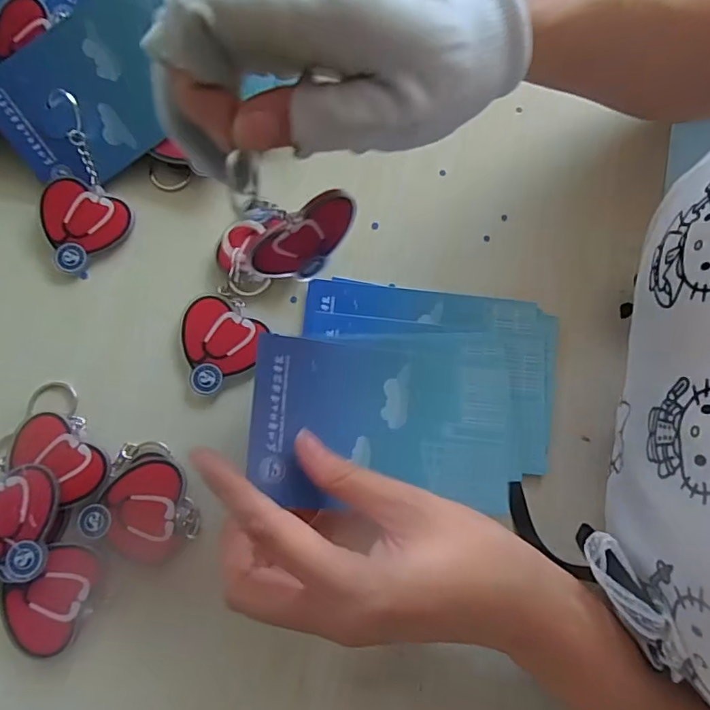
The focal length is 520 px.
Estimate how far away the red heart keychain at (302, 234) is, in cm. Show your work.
Endpoints: (258, 274), (351, 198)
Physical span ≈ 5.5 cm
Span in pixels = sqrt((351 - 258)^2 + (274 - 198)^2) = 120 px
Depth = focal length * physical span / span in pixels = 520 * 5.5 / 120 = 23.8 cm
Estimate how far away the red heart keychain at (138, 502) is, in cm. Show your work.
Endpoints: (155, 442), (90, 541)
Physical span ≈ 5.9 cm
Span in pixels = sqrt((155 - 90)^2 + (541 - 442)^2) = 118 px
Depth = focal length * physical span / span in pixels = 520 * 5.9 / 118 = 26.0 cm
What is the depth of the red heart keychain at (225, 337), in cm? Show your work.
Endpoints: (220, 289), (220, 391)
Physical span ≈ 5.7 cm
Span in pixels = 391 - 289 = 102 px
Depth = focal length * physical span / span in pixels = 520 * 5.7 / 102 = 29.1 cm
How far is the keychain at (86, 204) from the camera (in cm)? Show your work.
Endpoints: (50, 95), (122, 243)
Physical span ≈ 9.3 cm
Span in pixels = sqrt((122 - 50)^2 + (243 - 95)^2) = 165 px
Depth = focal length * physical span / span in pixels = 520 * 9.3 / 165 = 29.3 cm
